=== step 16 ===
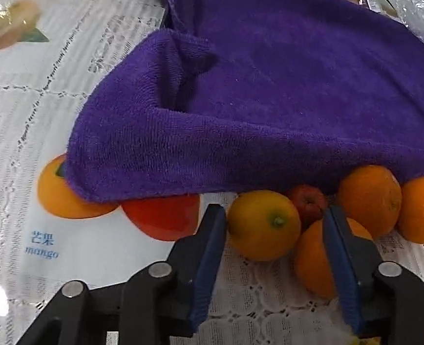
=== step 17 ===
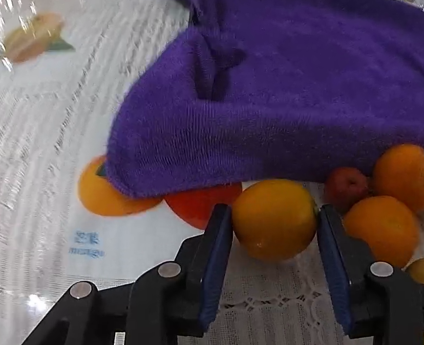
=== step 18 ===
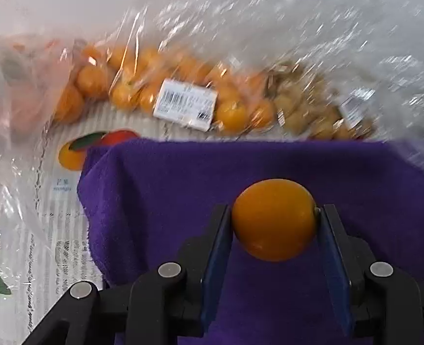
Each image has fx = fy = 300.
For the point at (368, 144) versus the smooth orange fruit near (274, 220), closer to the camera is the smooth orange fruit near (274, 220).
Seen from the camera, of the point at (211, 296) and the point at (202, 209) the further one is the point at (202, 209).
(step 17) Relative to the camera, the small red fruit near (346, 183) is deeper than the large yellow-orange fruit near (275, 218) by 3.3 centimeters.
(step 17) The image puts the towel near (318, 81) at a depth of 19.9 centimeters.
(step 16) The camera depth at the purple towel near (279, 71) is 21.2 centimeters.
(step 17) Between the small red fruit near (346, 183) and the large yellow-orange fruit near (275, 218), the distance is 5.6 centimeters.
